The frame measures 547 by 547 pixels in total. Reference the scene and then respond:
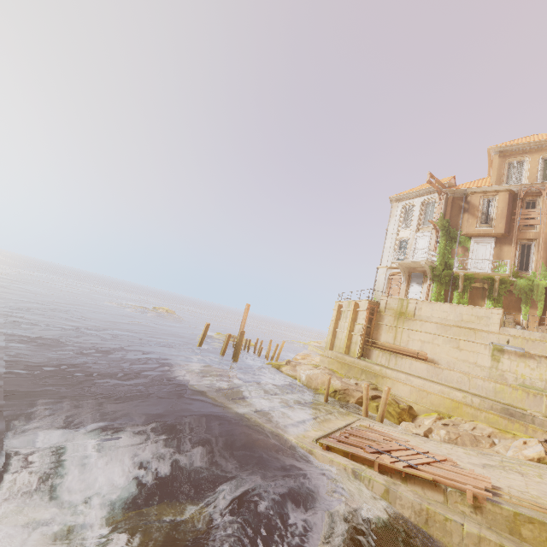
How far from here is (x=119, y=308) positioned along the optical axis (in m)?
49.8

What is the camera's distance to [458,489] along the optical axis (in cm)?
797

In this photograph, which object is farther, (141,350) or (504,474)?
(141,350)

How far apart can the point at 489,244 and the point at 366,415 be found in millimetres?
18685

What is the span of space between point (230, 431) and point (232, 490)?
365 cm

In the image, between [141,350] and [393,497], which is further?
[141,350]

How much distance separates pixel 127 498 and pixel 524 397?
65.6 feet

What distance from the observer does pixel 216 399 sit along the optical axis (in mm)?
13602

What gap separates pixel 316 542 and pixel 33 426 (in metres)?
9.56

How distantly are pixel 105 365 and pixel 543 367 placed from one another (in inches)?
1019

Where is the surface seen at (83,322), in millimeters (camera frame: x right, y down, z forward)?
(-20066, 5186, 28859)

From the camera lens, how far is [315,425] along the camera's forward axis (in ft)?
42.3

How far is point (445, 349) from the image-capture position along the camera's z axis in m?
19.1

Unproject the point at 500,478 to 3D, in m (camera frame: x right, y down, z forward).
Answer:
(7.79, 7.03, 9.39)

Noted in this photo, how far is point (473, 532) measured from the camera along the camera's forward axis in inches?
277

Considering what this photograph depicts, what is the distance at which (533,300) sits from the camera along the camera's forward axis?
2078cm

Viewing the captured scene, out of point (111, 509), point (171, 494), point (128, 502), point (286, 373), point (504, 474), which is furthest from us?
point (286, 373)

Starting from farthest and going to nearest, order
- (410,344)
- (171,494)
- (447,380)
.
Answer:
(410,344), (447,380), (171,494)

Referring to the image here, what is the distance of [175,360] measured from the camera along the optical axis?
899 inches

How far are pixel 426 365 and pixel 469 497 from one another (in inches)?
511

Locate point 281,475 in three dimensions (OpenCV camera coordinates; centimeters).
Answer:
(28, 705, 954)

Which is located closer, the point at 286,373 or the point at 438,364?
the point at 438,364

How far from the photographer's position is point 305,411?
582 inches
